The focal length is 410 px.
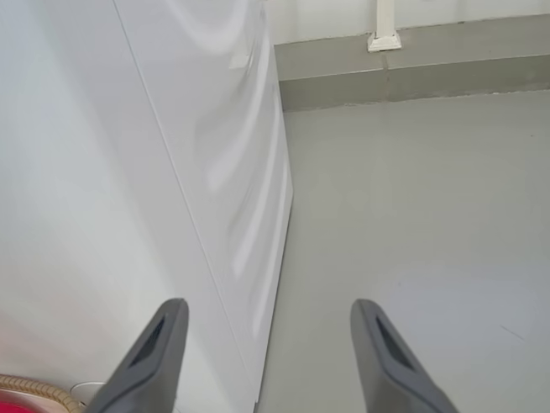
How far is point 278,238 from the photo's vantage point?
1.965ft

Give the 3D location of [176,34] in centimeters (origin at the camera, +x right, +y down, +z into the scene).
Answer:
(-6.3, -10.7, 27.9)

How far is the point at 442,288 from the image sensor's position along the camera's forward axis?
1.814 ft

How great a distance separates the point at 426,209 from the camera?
2.267ft

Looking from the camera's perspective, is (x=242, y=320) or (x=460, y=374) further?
(x=460, y=374)

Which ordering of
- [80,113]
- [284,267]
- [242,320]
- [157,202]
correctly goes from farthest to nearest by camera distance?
[284,267]
[242,320]
[157,202]
[80,113]

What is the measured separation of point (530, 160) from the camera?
75.5cm

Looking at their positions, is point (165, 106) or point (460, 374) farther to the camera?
point (460, 374)

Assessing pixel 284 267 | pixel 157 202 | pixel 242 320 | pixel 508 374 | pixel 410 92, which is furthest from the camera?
pixel 410 92

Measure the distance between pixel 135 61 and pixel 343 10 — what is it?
100.3 centimetres

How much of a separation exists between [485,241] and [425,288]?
131 millimetres

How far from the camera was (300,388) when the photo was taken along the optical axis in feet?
1.512

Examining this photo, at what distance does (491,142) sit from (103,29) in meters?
0.785

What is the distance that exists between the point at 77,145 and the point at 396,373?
172mm

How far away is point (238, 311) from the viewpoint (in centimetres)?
37.9

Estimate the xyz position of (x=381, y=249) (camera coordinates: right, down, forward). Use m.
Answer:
(0.159, 0.065, 0.631)

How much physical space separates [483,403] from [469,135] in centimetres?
57.0

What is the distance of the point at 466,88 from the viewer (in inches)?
38.20

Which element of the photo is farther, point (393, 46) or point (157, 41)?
point (393, 46)

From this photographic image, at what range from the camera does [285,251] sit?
651 millimetres

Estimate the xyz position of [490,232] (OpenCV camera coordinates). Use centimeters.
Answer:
(31.7, 4.0, 62.5)

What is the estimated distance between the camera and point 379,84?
99.1 centimetres

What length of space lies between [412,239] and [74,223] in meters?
0.523
